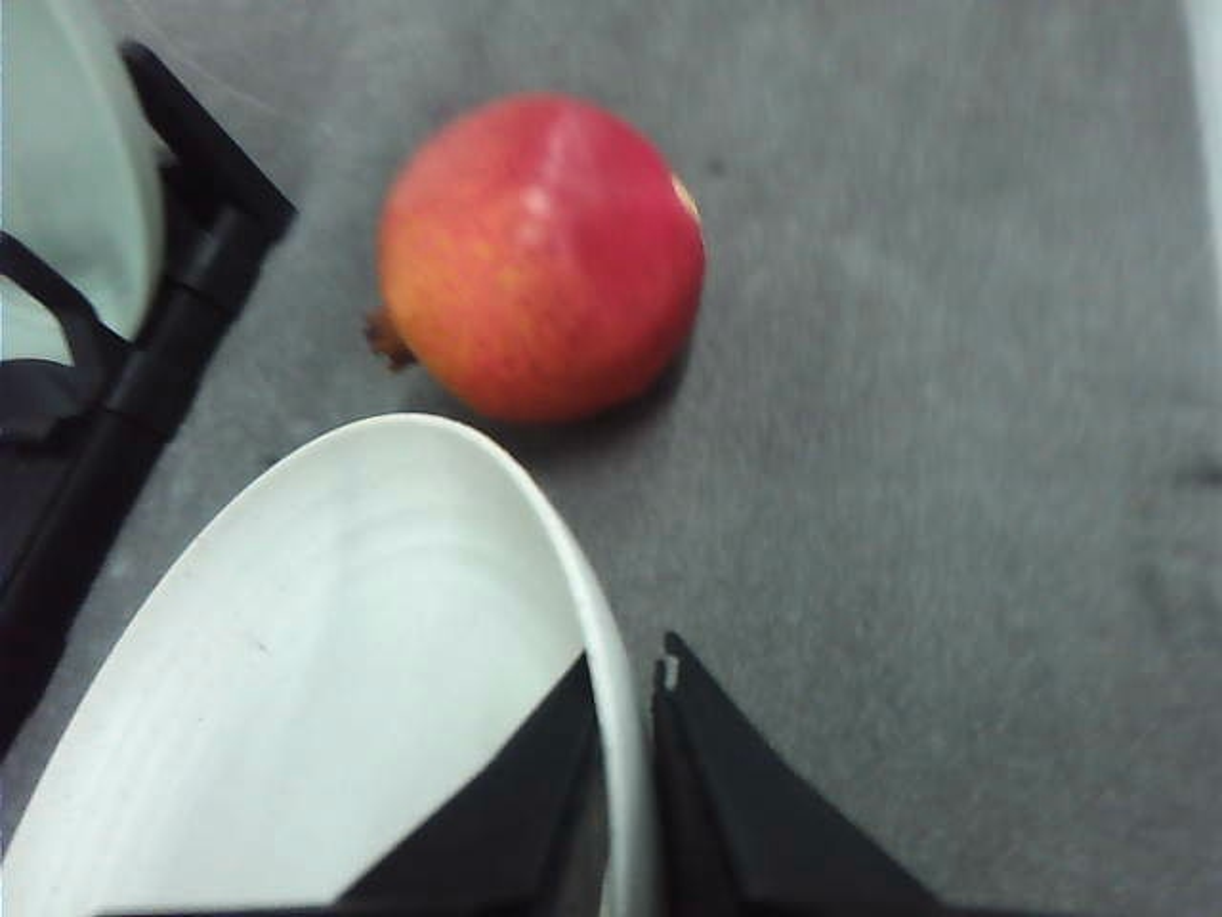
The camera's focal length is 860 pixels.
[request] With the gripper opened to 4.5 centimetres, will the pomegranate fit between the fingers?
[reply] Nope.
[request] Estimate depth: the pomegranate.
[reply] 18.8 centimetres.
